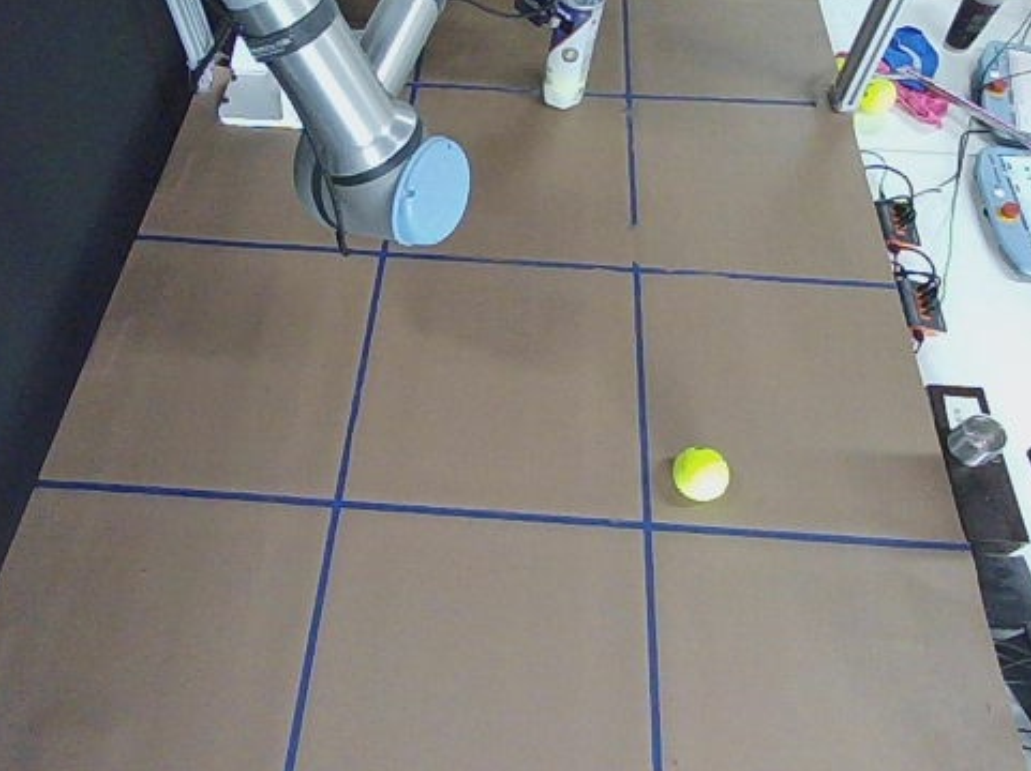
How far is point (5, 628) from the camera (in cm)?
93.6
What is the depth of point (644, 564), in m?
0.980
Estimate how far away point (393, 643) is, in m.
0.929
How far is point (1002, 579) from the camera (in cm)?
103.7
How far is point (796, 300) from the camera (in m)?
1.207
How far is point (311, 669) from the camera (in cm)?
91.1
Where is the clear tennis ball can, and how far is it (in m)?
(579, 9), 1.292 m
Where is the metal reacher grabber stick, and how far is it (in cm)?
(978, 112), 155.7 cm
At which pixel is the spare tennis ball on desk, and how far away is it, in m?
(879, 97), 1.553 m
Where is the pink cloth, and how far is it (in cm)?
(929, 106), 157.4 cm
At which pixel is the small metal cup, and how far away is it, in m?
(978, 440), 1.085 m
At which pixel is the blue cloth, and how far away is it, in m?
(909, 48), 1.687 m
